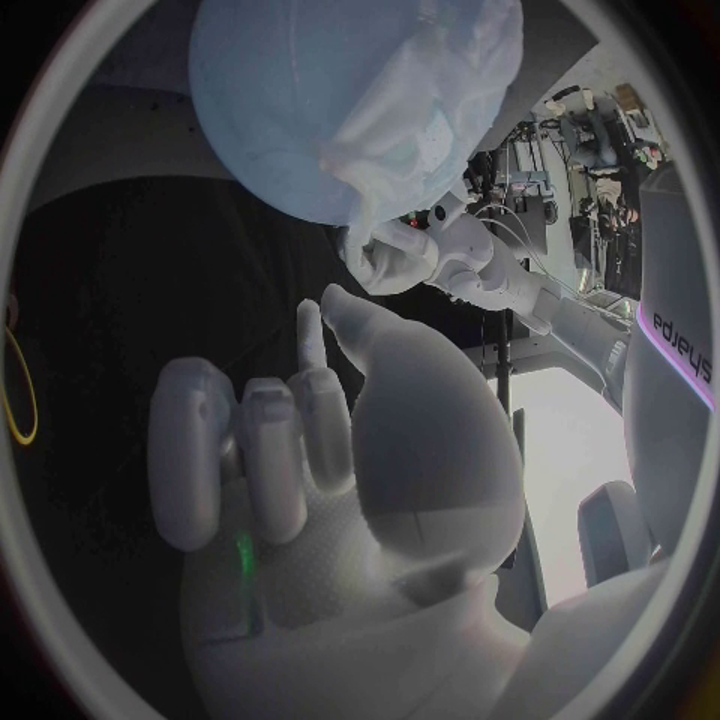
[INFO] pixel [411, 302] distance to camera: 3.03 m
